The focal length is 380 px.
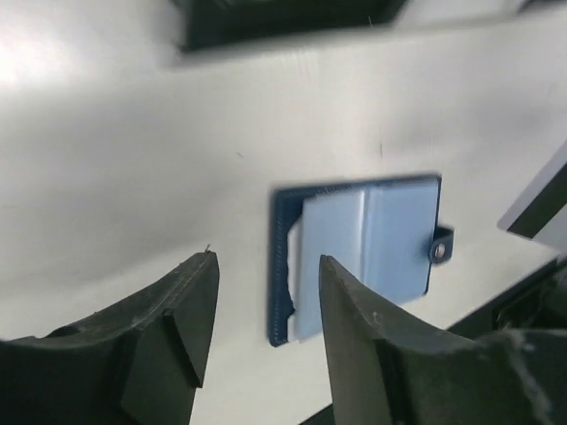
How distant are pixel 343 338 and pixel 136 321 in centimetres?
4.8

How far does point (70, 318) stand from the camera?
17.9 cm

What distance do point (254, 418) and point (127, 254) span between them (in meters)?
0.15

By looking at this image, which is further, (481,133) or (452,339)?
(481,133)

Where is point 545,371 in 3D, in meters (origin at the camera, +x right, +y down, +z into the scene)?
(0.021, 0.013, 0.031)

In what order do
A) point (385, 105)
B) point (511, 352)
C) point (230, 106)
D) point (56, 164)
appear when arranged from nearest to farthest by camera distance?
1. point (511, 352)
2. point (56, 164)
3. point (230, 106)
4. point (385, 105)

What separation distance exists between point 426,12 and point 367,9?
0.05 meters

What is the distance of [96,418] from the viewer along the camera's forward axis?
0.06 metres

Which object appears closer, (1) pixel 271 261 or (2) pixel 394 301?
(1) pixel 271 261

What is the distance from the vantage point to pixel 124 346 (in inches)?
2.53

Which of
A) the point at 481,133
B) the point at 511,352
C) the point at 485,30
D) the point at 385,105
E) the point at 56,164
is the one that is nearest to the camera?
the point at 511,352

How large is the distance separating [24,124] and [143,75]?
0.176ft

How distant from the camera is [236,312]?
0.23 meters

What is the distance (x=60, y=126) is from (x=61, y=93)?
0.045 feet

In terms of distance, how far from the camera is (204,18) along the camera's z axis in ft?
0.47

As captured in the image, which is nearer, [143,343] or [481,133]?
[143,343]

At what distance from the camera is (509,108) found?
1.093ft

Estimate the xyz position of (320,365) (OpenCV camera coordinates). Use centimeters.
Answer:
(2.7, 11.4, 28.0)

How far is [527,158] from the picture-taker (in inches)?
14.49

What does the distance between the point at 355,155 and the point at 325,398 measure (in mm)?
187

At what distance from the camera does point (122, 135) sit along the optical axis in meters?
0.17

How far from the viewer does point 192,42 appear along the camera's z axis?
0.495 ft

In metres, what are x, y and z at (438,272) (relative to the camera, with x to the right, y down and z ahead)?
(0.136, 0.053, 0.333)
